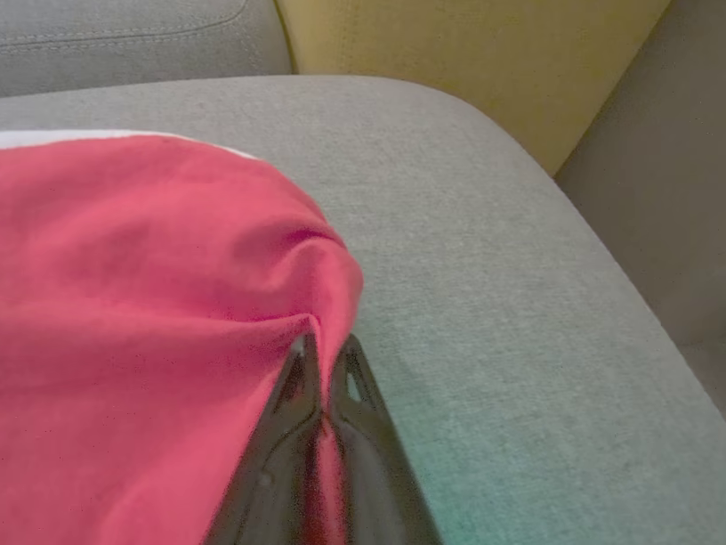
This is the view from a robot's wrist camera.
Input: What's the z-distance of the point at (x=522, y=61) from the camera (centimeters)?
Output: Roughly 37.0cm
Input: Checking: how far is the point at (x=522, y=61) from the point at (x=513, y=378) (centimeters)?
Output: Roughly 29.9cm
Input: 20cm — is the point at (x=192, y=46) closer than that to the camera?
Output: No
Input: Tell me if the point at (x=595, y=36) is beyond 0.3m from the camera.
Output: Yes
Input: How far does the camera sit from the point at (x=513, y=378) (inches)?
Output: Roughly 6.3in
